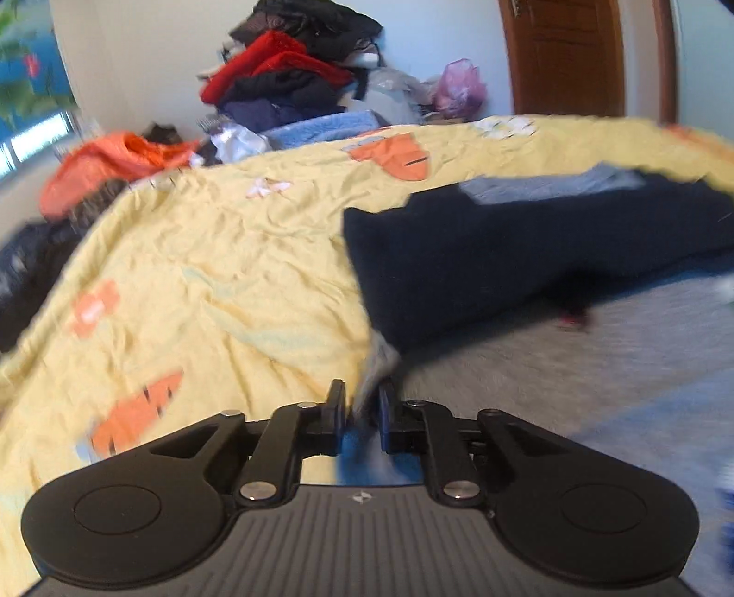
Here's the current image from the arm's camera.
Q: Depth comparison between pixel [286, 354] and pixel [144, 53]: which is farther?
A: pixel [144, 53]
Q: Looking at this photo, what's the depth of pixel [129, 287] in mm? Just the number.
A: 305
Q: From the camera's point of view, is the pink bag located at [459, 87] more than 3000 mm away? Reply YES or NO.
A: NO.
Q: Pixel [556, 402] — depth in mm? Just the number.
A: 134
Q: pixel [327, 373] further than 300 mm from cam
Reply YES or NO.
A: NO.
